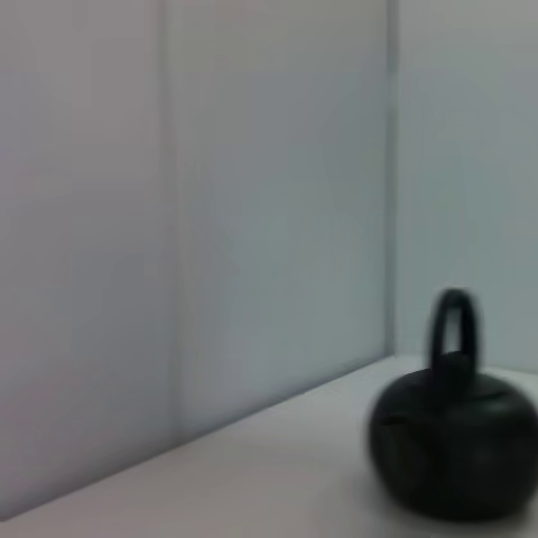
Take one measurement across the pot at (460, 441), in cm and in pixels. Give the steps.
Physical span: about 11.2 cm
Edge pixels: (374, 466), (511, 384)
Span in the image = sqrt((511 - 374)^2 + (466 - 384)^2) = 160 px
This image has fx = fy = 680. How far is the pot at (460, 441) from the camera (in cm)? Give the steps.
Distance from the camera = focal length * physical span / span in the image = 680 * 11.2 / 160 = 47.6 cm
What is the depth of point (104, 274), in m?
0.521
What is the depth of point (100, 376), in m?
0.527
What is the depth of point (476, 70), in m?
0.826
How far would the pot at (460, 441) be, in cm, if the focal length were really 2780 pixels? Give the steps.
Distance from the camera = focal length * physical span / span in the image = 2780 * 11.2 / 160 = 194.6 cm
